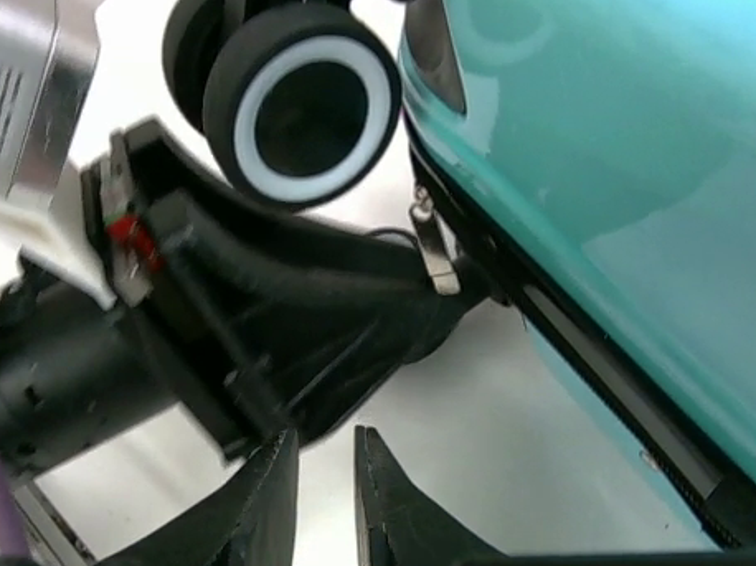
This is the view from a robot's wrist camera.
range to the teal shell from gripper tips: 9 cm
